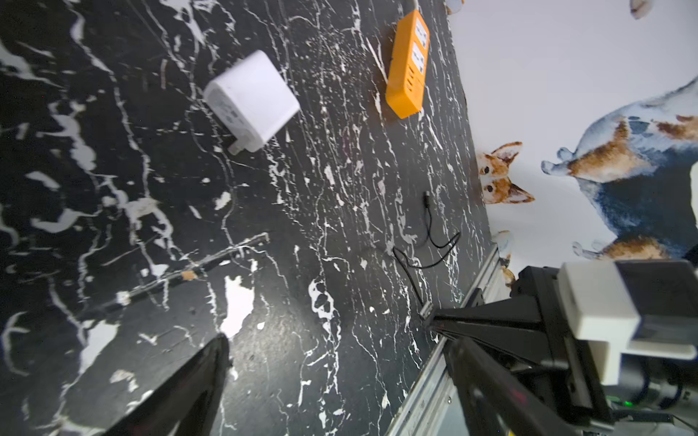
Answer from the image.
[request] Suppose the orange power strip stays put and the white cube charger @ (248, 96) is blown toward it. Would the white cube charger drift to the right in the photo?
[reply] Yes
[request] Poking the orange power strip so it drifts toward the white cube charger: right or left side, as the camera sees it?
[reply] Right
